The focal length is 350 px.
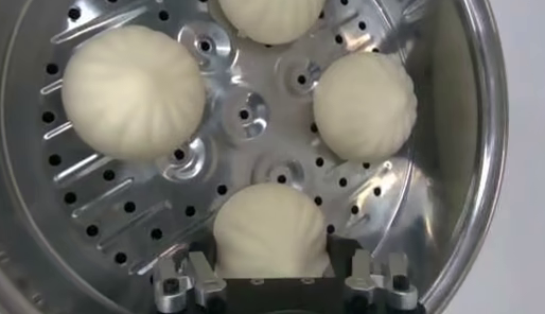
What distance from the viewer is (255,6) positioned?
20.2 cm

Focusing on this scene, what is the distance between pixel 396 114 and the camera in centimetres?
21.2

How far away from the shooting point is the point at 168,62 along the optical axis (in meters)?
0.177

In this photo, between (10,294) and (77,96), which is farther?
(77,96)

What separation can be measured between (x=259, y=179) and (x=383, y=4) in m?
0.150

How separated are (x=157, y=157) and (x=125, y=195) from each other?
0.032 m

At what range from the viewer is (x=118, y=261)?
0.199m

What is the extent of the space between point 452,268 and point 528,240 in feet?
0.768

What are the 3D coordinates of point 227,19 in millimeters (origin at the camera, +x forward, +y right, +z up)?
(223, -29, 87)

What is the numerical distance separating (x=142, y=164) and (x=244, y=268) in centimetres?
8.7

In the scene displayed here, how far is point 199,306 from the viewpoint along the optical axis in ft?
0.487

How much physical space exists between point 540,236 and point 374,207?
23.2cm

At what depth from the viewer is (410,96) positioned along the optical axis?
0.788 feet

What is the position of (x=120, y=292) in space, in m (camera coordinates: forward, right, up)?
(0.197, -0.088, -0.078)

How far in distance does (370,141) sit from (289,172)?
5.4 centimetres

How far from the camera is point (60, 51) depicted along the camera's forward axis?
195mm

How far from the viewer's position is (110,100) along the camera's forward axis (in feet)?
0.540

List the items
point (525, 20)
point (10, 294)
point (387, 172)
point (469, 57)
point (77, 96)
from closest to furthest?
1. point (10, 294)
2. point (77, 96)
3. point (469, 57)
4. point (387, 172)
5. point (525, 20)

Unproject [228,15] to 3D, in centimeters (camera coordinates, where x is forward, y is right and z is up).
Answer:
(21.4, -2.7, 8.6)

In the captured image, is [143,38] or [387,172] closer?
[143,38]

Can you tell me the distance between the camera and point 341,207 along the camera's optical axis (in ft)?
0.789

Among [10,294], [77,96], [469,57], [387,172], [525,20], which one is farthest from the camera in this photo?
[525,20]
